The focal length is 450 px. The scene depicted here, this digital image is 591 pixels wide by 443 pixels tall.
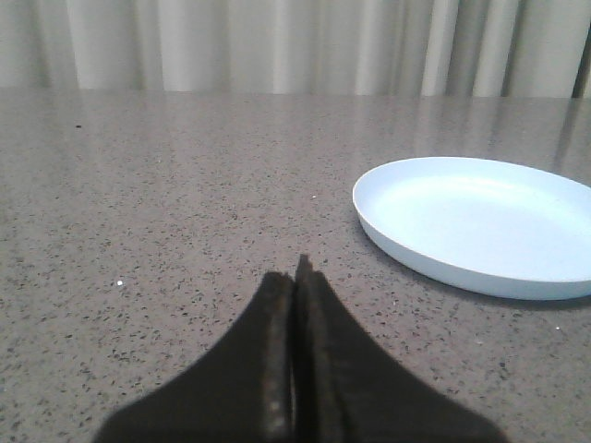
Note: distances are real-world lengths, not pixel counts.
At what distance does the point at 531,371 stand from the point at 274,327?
0.542 ft

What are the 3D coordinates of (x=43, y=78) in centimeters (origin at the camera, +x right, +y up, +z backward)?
(-40.8, 19.8, -73.8)

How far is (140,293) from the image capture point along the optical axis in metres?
0.25

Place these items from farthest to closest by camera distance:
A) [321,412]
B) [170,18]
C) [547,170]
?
[170,18]
[547,170]
[321,412]

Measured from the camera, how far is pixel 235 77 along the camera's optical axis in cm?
73.3

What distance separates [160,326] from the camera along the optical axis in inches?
8.83

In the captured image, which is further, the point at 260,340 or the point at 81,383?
the point at 81,383

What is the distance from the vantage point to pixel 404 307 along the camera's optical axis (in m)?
0.24

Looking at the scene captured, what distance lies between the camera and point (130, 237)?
30.2 cm

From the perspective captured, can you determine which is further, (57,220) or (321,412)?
(57,220)

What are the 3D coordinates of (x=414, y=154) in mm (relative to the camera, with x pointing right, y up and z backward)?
(122, 48, -470)

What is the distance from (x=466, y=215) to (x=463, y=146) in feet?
0.60

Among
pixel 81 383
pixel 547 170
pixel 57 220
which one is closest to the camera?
pixel 81 383

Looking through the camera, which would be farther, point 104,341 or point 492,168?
point 492,168

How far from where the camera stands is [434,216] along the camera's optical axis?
0.34 m

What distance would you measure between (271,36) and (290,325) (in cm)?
66.3

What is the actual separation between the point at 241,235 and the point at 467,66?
579 mm

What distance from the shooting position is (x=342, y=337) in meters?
0.09

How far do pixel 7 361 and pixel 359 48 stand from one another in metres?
0.63

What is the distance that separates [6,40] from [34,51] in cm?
4.0

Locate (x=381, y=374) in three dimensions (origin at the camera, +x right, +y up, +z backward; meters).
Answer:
(0.014, -0.028, -0.073)

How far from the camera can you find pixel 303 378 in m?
0.09

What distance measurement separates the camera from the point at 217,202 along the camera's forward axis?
1.158ft
